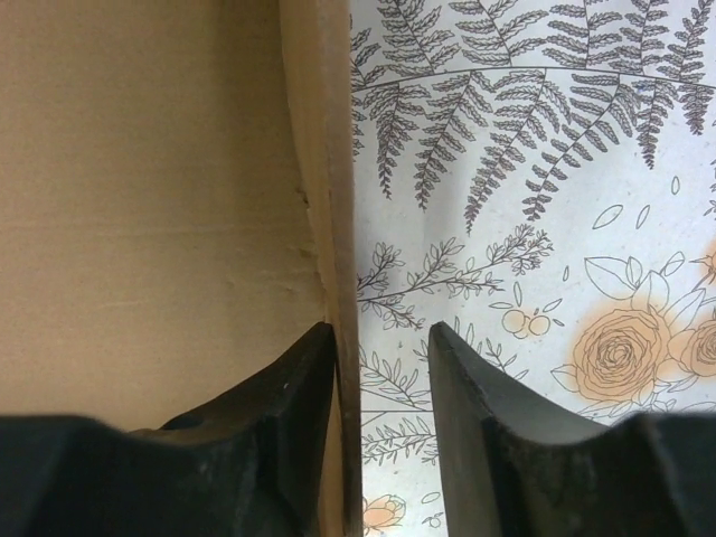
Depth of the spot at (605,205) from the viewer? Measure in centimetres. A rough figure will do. 16 centimetres.
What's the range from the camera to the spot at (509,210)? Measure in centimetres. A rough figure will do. 16 centimetres.
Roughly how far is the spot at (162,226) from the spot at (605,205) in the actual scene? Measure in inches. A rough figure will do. 6 inches.
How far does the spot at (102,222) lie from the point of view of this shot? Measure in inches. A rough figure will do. 6 inches.
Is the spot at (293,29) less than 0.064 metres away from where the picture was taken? No.
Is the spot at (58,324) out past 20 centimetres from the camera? No.
